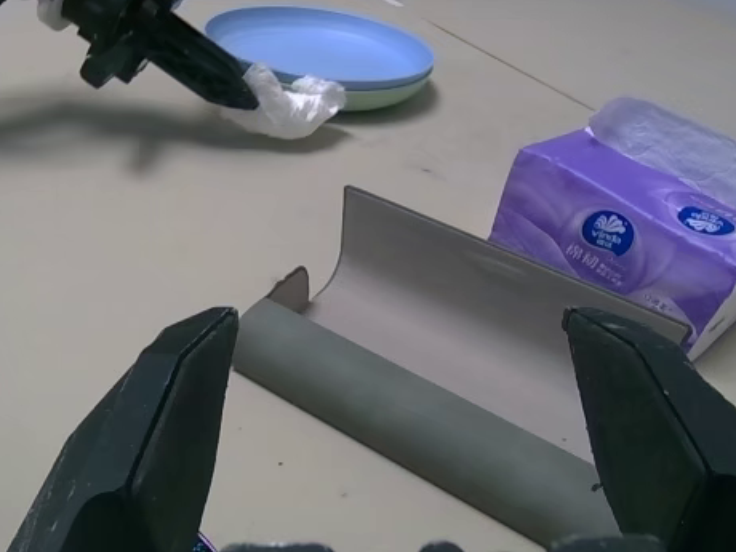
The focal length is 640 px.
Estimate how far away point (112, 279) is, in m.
0.30
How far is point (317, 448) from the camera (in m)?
0.24
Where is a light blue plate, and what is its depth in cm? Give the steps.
Position in the image: (364, 53)
Edge pixels: (207, 30), (432, 64)
Span in the image = √((432 − 207)² + (64 − 30)²) = 228 px
Physical span ≈ 19.4 cm
Distance from the camera = focal length × physical span ÷ span in the image = 640 × 19.4 ÷ 228 = 54.5 cm
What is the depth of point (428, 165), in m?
0.45
